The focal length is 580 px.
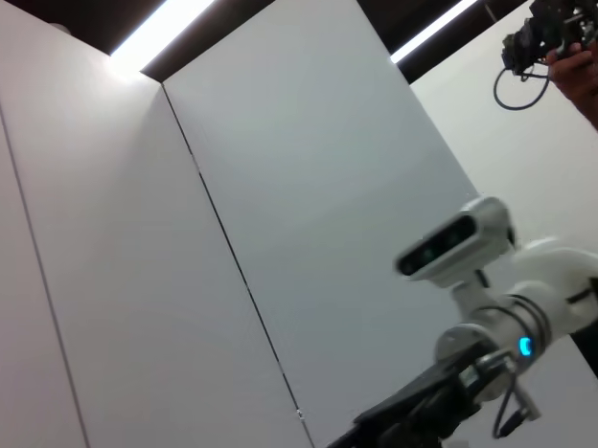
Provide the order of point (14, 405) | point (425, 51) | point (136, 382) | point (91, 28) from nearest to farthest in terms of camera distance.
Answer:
1. point (14, 405)
2. point (136, 382)
3. point (91, 28)
4. point (425, 51)

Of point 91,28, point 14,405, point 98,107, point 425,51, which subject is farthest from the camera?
point 425,51

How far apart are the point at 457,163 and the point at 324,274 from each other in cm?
27.8

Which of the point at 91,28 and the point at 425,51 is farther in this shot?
the point at 425,51

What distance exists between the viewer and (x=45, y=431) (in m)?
0.530

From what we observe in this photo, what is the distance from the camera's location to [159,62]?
3929 mm

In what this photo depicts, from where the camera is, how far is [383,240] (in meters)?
0.940

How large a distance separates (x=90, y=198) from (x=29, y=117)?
131mm

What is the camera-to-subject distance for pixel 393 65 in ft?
3.316

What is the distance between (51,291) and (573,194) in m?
2.312

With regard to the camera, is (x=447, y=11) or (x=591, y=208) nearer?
(x=591, y=208)

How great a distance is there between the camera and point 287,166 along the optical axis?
3.424 ft

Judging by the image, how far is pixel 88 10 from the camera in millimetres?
3501

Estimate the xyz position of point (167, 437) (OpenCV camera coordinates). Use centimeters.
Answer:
(-14.7, 24.0, 65.6)

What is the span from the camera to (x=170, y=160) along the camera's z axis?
41.33 inches

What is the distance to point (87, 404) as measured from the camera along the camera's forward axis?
590mm

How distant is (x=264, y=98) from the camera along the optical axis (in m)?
1.097

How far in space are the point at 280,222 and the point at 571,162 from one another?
6.332 ft

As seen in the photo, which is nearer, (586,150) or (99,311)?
(99,311)

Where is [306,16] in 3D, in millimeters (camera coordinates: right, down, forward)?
(13, -389, 1101)

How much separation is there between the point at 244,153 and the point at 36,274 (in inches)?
20.68

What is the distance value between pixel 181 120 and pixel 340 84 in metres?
0.337

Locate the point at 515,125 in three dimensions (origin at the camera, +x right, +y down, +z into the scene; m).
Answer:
(1.025, -0.467, 2.807)
